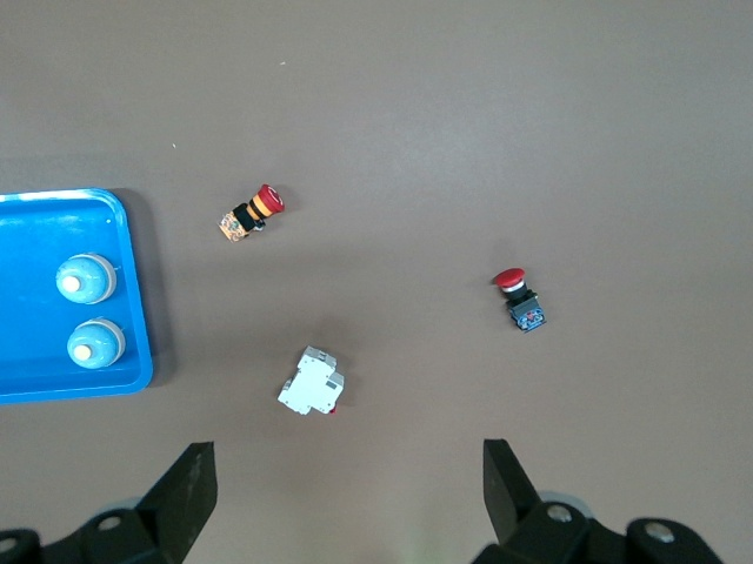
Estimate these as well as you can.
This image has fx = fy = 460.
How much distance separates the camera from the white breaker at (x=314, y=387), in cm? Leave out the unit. 58.6
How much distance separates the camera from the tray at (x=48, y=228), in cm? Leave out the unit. 57.6
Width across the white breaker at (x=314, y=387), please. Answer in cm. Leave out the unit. 5.9
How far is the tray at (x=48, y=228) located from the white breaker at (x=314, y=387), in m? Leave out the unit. 0.396
